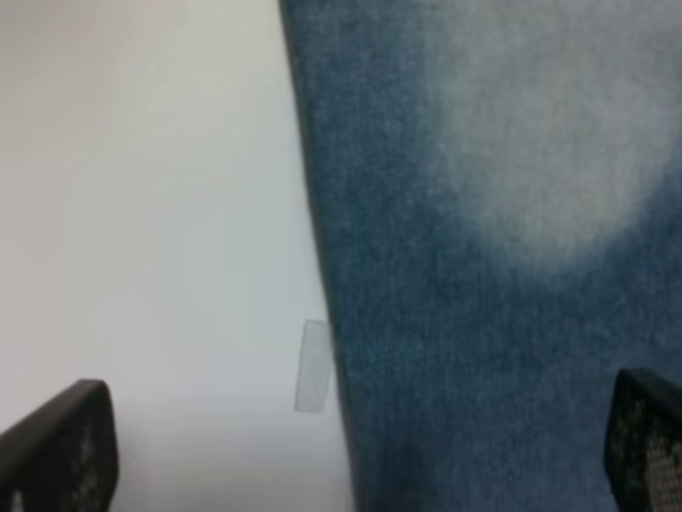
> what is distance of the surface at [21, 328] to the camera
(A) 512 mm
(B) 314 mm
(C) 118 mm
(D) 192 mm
(D) 192 mm
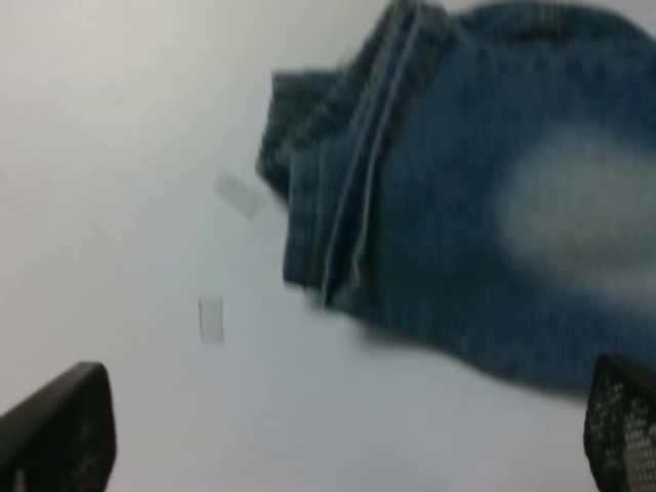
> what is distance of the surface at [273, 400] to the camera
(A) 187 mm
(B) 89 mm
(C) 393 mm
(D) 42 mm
(C) 393 mm
